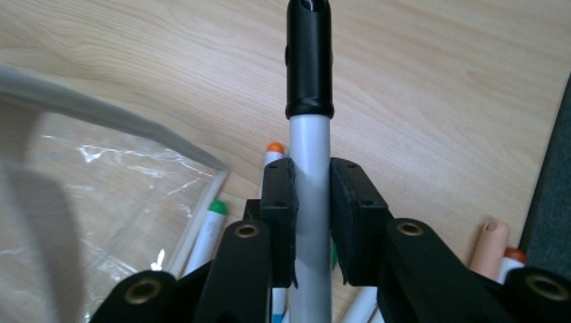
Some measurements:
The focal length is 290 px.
1. Say whether point (x=151, y=246) sits closer to the lens than point (x=559, y=186) does. (yes/no)
yes
2. Please report the distance between the lens and point (x=257, y=73).
0.271 m
3. So how far away from us is point (x=352, y=189) in this picture?
0.083 m
4. Estimate how far from the lens point (x=389, y=76) is.
0.265 m
5. What's the z-distance of point (x=371, y=80) from the camera?
0.264 m
6. What's the 3D distance point (x=187, y=106) to point (x=257, y=73)?
0.071 m
7. Determine the distance from point (x=352, y=189) to point (x=371, y=80).
0.207 m
